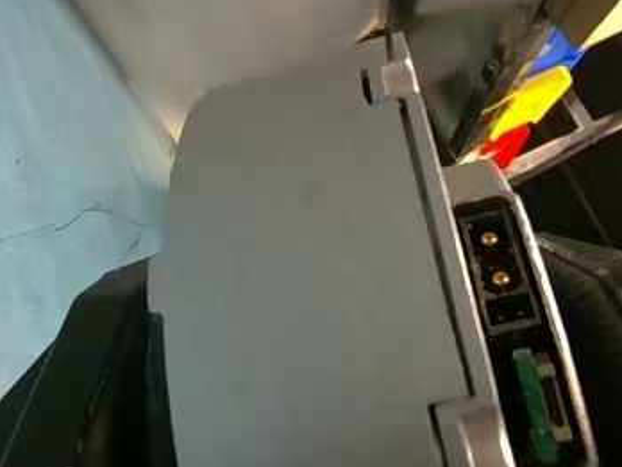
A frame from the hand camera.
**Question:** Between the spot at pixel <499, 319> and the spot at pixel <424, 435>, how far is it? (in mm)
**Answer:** 17 millimeters

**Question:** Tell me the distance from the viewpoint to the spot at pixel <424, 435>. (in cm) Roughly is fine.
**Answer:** 6 centimeters

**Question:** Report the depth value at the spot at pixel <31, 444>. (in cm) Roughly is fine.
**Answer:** 6 centimeters

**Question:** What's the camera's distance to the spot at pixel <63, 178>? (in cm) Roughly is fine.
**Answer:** 44 centimeters

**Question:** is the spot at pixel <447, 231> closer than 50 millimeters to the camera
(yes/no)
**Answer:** No

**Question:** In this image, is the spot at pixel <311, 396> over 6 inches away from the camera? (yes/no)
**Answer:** No

